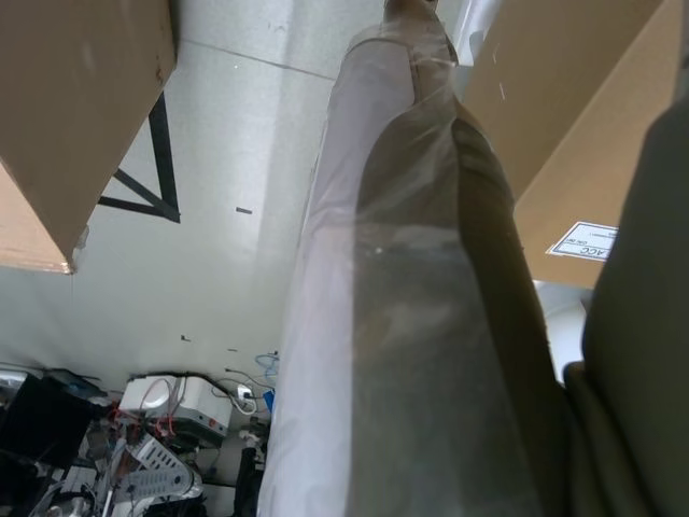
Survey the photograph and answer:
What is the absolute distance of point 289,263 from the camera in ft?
5.008

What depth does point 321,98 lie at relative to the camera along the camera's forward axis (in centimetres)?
92.2
